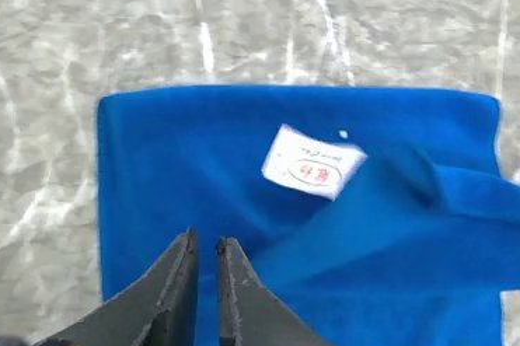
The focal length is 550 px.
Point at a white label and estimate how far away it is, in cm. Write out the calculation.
Location: (304, 164)
Edge pixels: (305, 191), (320, 141)
Size in pixels = sqrt((320 - 305)**2 + (191 - 141)**2) = 52 px
True size ~ 3.6 cm
Distance = focal length * true size / size in pixels = 550 * 3.6 / 52 = 38.1 cm
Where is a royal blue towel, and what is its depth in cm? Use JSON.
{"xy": [397, 266], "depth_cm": 36.9}
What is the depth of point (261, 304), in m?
0.095
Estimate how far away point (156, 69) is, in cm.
33.6
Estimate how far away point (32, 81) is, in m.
0.305
